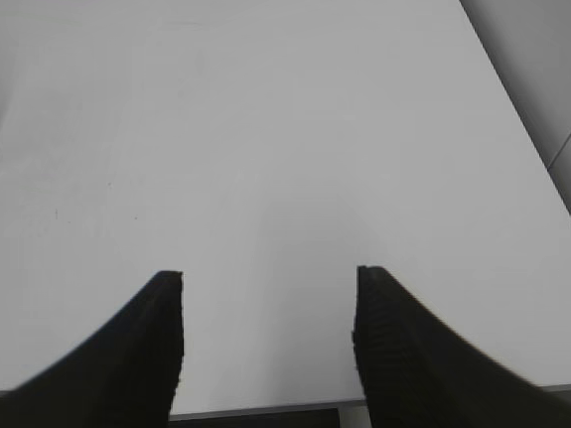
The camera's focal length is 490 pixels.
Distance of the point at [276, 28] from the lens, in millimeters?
Roughly 557 mm.
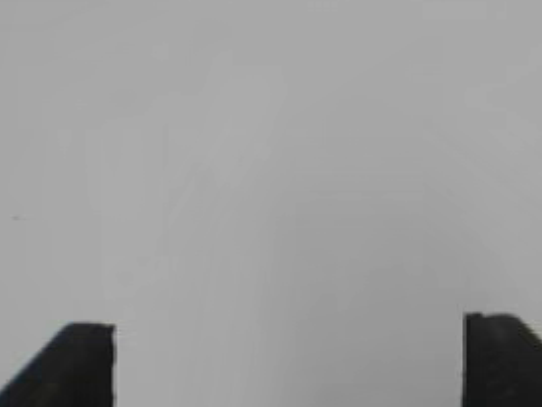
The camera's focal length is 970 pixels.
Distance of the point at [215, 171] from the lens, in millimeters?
Roughly 428 mm.
